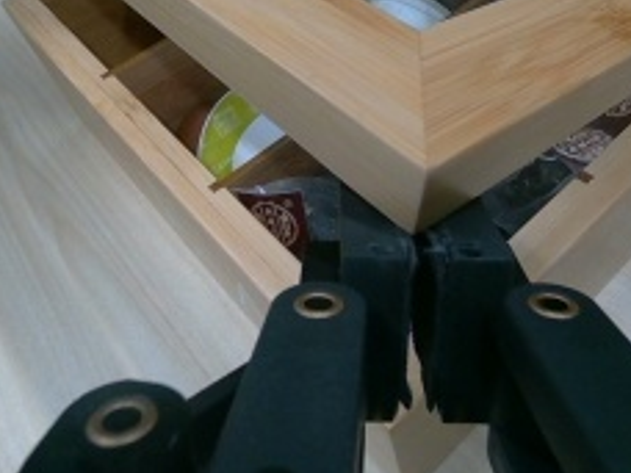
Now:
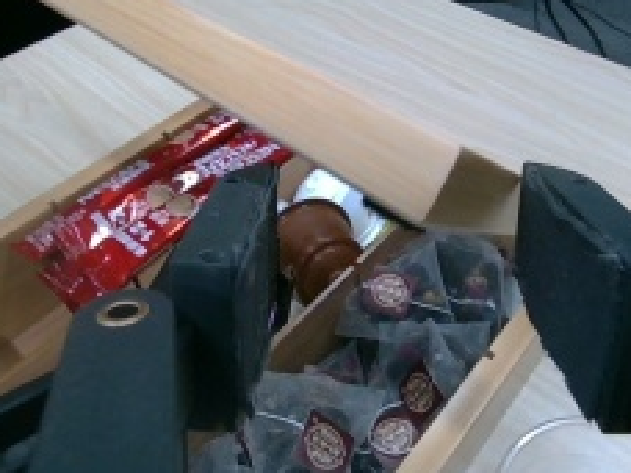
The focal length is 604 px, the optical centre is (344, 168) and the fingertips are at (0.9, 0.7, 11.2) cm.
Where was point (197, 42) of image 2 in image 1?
out of view
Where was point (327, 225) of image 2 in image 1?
out of view
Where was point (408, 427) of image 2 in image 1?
[602, 135]
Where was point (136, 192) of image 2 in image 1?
out of view
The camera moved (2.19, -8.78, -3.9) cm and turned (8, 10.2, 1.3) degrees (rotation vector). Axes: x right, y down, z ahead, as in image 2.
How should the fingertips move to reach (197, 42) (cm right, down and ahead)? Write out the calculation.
Match in image 1: out of view, so can't triangulate
Depth by eye ≈ 9.6 cm
Right of the camera = (x - centre x) · depth / focal length = (197 - 344) · 9.6 / 604 = -2.3 cm
Down from the camera = (y - centre y) · depth / focal length = (42 - 168) · 9.6 / 604 = -2.0 cm
From the fingertips = (right, down, depth) - fingertips = (-2.3, -2.0, 9.6) - (0.9, 0.7, 11.2) = (-3.2, -2.7, -1.6) cm
Between the fingers? no
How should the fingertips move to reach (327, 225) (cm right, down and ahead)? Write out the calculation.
Match in image 1: out of view, so can't triangulate
Depth by eye ≈ 28.1 cm
Right of the camera = (x - centre x) · depth / focal length = (327 - 344) · 28.1 / 604 = -0.8 cm
Down from the camera = (y - centre y) · depth / focal length = (225 - 168) · 28.1 / 604 = 2.7 cm
From the fingertips = (right, down, depth) - fingertips = (-0.8, 2.7, 28.1) - (0.9, 0.7, 11.2) = (-1.7, 2.0, 16.9) cm
Between the fingers? no
